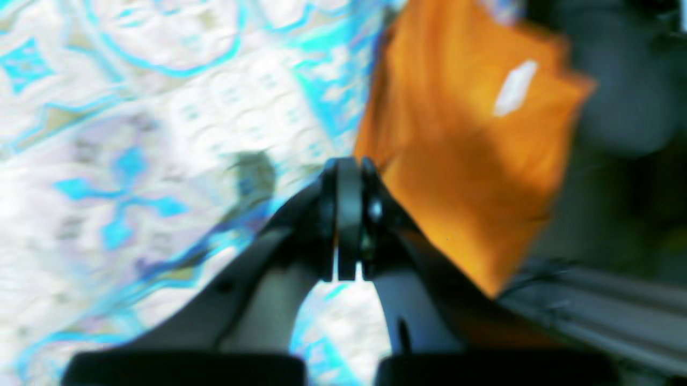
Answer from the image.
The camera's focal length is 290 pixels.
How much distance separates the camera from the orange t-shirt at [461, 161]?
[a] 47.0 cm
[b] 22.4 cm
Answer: [b] 22.4 cm
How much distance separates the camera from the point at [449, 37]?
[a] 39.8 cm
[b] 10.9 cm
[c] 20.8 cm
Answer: [c] 20.8 cm
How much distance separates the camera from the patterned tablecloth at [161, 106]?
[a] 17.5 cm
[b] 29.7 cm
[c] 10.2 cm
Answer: [a] 17.5 cm
